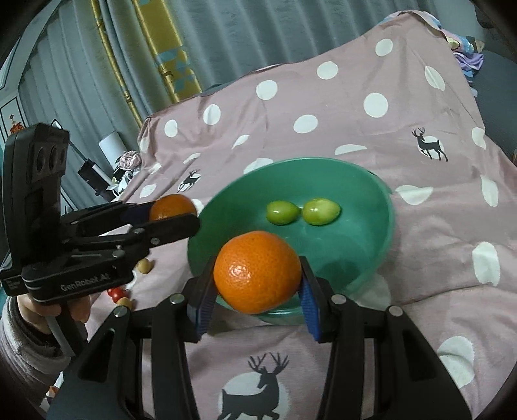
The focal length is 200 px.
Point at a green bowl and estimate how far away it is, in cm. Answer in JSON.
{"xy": [345, 251], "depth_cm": 21.2}
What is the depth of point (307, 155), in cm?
40.5
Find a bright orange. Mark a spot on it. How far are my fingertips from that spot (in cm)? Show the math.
Where the fingertips would meet: pixel (261, 265), depth ≈ 12.9 cm
Bright orange: pixel (257, 270), depth ≈ 8.3 cm
Forward = object depth − fingertip depth = 8.3 − 12.9 = -4.6 cm
Right of the fingertips ≈ -0.2 cm
Down from the fingertips ≈ -1.1 cm
Total distance = √(forward² + right² + down²) = √((-4.6)² + (-0.2)² + (-1.1)²) = 4.7 cm
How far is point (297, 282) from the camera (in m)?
0.09
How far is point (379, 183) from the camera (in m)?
0.17
